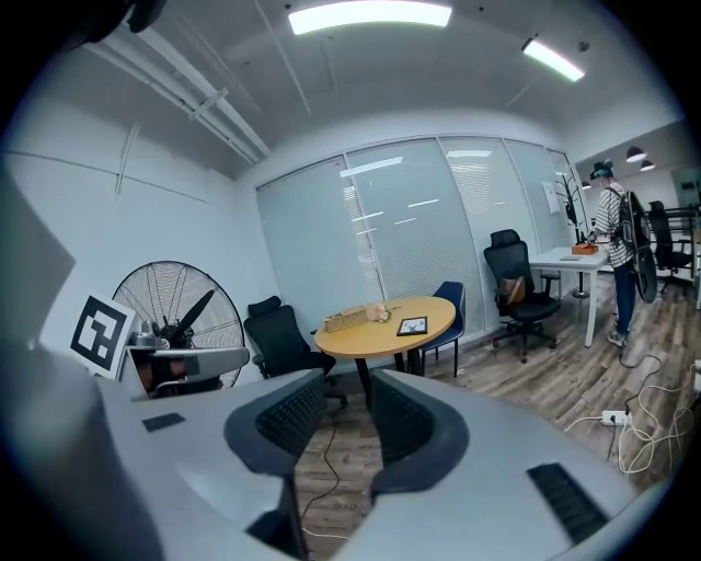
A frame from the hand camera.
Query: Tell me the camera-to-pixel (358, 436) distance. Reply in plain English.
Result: Roughly 0.88 metres from the viewpoint.
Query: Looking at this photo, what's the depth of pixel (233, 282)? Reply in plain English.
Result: It's 1.34 metres away.
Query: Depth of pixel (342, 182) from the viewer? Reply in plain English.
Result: I'd estimate 1.51 metres.
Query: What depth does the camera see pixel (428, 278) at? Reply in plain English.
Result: Pixel (428, 278) sits about 1.56 metres away.
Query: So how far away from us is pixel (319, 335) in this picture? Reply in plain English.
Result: It's about 1.07 metres away.
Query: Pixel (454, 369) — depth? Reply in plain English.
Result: That's 1.26 metres.
